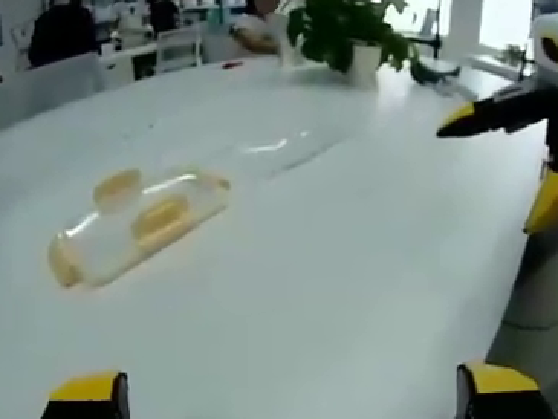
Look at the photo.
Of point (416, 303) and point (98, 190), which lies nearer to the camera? point (416, 303)
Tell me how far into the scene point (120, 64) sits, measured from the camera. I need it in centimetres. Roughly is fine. roughly 247 centimetres
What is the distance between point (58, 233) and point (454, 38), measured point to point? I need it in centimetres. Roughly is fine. roughly 575 centimetres
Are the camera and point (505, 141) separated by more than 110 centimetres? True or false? false
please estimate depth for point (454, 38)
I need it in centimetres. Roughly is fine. roughly 422 centimetres
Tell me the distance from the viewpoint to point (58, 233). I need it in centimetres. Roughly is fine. roughly 30 centimetres
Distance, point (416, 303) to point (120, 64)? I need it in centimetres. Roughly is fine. roughly 305 centimetres
